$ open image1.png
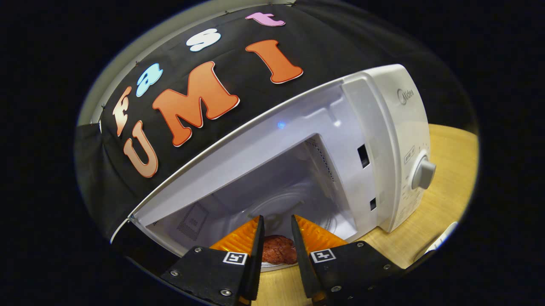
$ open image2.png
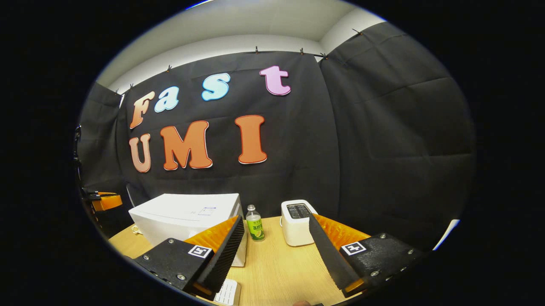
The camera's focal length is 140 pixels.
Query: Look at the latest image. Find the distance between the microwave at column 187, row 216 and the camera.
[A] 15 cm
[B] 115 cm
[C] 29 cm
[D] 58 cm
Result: [C] 29 cm
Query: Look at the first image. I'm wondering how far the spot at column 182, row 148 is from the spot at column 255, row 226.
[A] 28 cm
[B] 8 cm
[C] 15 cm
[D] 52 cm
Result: [D] 52 cm
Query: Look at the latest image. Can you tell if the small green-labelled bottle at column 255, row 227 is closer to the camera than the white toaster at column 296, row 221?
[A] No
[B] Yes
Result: [A] No
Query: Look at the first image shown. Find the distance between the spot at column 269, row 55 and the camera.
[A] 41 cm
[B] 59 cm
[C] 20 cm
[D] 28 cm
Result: [A] 41 cm
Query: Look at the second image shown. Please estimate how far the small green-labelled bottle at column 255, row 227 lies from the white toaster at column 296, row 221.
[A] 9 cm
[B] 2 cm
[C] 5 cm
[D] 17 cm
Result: [D] 17 cm
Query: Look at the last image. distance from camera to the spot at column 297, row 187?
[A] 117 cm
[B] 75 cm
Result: [B] 75 cm
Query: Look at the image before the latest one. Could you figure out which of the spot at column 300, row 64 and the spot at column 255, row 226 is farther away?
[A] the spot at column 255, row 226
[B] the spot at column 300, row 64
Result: [B] the spot at column 300, row 64
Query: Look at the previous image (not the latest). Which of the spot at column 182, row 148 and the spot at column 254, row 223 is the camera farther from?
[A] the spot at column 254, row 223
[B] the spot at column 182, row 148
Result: [B] the spot at column 182, row 148
